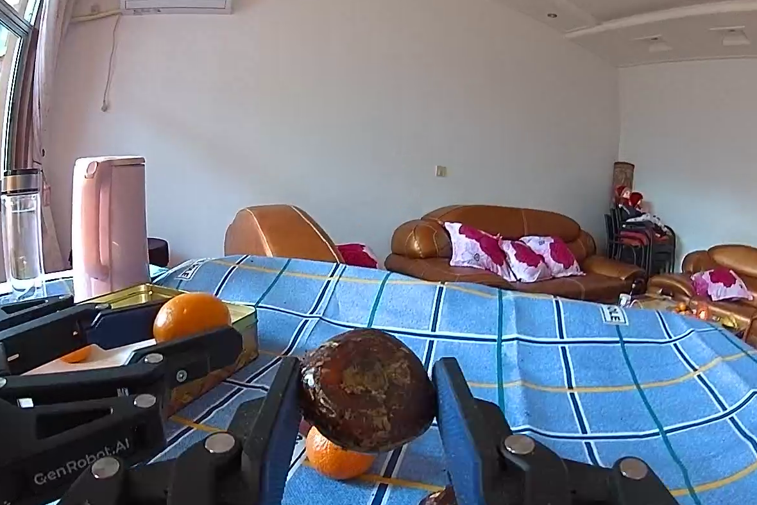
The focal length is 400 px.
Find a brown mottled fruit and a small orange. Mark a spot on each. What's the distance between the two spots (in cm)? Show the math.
Brown mottled fruit: at (366, 390), depth ≈ 10.5 cm
Small orange: at (337, 462), depth ≈ 22.0 cm
Offset across the image ≈ 8.8 cm
Depth offset = 22.0 - 10.5 = 11.5 cm
Straight-line distance = √(offset across the image² + depth offset²) = √(8.8² + 11.5²) = 14.5 cm
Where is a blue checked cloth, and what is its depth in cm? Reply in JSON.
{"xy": [651, 390], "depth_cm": 30.7}
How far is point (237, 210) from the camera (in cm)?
253.0
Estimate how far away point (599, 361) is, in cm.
36.9
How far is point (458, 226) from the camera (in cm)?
267.0
